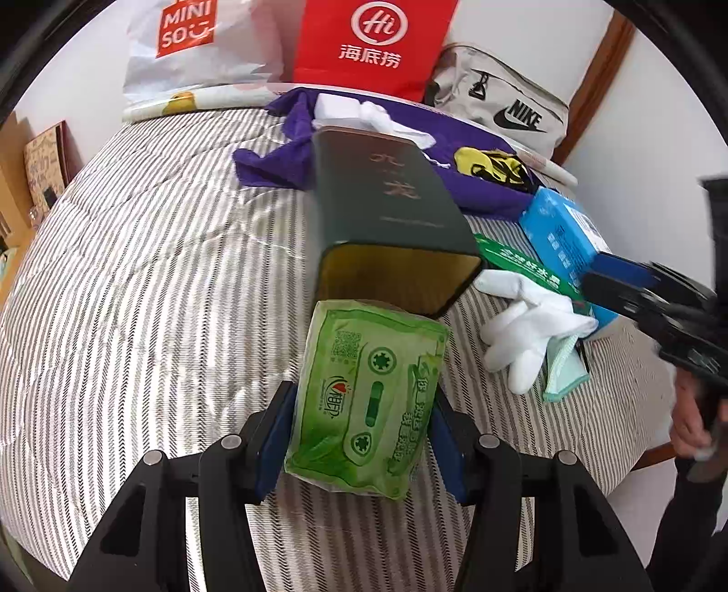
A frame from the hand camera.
Prompt: How wide must the gripper open to fit around the light green tissue pack, in inches?
Response: 1.9

Prompt: Ranking the blue box @ x=559, y=231 and the grey-white cloth @ x=153, y=321 by distance from the camera, which comes out farther?
Response: blue box

Prompt: What's the depth to the light green tissue pack, in inches?
Response: 3.8

Prompt: What depth does the camera see the dark green box @ x=387, y=233 at, in inches?
Response: 4.3

